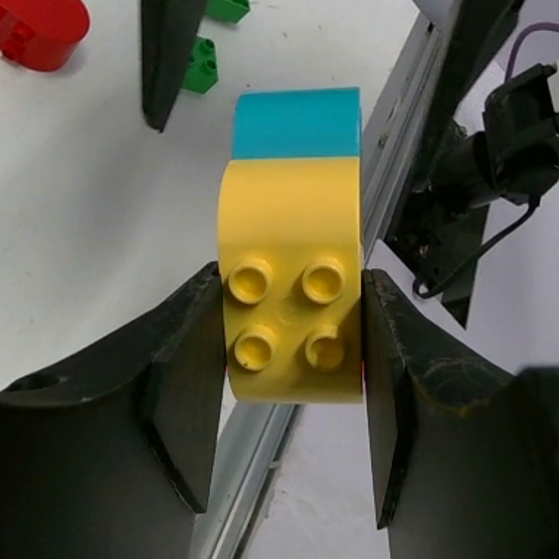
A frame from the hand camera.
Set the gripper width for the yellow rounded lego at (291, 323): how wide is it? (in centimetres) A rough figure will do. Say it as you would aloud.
Three centimetres

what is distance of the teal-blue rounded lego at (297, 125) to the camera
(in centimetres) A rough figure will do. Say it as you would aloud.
Fourteen centimetres

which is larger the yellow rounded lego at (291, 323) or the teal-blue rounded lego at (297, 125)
The yellow rounded lego

